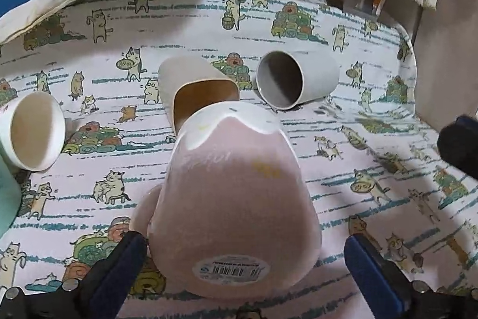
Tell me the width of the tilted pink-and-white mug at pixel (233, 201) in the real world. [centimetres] 7.6 centimetres
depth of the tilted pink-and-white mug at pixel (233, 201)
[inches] 3.7 inches
